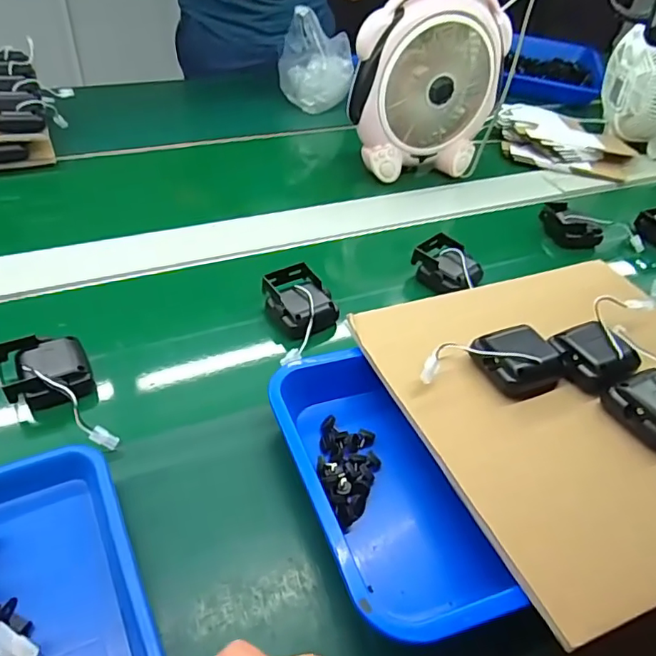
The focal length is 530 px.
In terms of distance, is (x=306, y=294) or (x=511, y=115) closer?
(x=306, y=294)

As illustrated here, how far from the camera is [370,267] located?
41.03 inches

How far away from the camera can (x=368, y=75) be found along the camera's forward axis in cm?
81.6

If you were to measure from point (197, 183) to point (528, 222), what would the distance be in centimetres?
65.1

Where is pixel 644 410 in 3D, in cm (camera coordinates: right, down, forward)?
(27.1, 7.2, 46.8)

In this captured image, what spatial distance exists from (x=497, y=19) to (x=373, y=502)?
0.76 meters

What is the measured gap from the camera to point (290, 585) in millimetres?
393

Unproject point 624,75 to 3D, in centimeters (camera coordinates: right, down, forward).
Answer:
(56.3, -47.9, 107.9)

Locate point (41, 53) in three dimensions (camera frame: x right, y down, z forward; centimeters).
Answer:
(-105.4, -100.0, 193.0)

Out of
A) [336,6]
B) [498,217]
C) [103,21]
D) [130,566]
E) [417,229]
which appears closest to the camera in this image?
[130,566]

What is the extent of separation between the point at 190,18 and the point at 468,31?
2.258 ft

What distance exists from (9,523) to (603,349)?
0.54 metres

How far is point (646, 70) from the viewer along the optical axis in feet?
3.42

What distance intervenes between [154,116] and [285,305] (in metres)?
0.64

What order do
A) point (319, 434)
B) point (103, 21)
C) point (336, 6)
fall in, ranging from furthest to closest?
point (103, 21) → point (336, 6) → point (319, 434)

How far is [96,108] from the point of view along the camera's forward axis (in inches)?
37.84

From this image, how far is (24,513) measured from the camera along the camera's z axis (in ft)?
1.32

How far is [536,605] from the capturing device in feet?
1.18

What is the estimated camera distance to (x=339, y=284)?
1065 mm

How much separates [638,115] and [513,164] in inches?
11.20

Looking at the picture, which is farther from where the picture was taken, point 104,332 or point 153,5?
point 153,5

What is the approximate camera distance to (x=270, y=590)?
38.9 cm

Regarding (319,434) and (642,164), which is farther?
(642,164)
